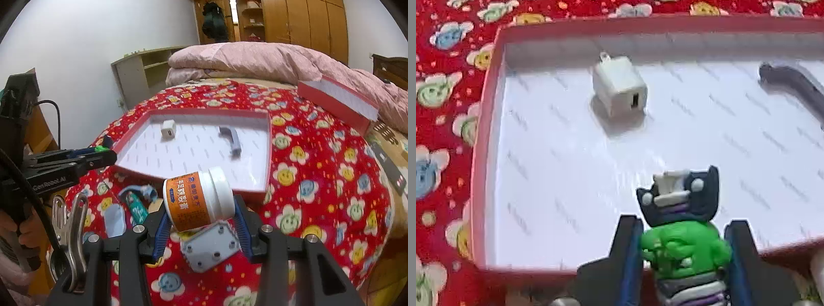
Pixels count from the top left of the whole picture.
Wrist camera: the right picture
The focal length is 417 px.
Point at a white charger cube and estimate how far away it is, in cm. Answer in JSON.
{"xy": [617, 88], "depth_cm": 24.7}
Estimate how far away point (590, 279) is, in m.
0.091
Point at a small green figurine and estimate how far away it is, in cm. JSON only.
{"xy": [682, 254], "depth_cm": 10.4}
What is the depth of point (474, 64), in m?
0.283
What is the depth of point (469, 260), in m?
0.190
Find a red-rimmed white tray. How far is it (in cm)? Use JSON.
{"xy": [676, 24], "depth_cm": 29.6}
